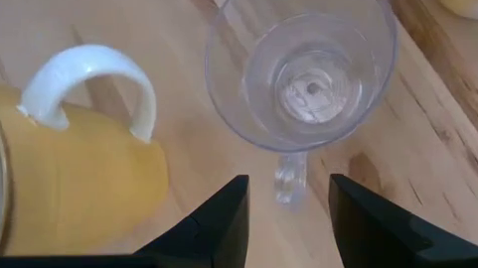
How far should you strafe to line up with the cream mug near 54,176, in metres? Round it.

0.09 m to the left, more or less.

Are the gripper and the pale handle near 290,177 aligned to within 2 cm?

No.

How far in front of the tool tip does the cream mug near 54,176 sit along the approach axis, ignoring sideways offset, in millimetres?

16 mm more.

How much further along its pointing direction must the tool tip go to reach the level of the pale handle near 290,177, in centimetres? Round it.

Around 8 cm to go.

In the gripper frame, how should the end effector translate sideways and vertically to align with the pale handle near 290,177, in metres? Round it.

Move 0.01 m to the right and 0.04 m down.

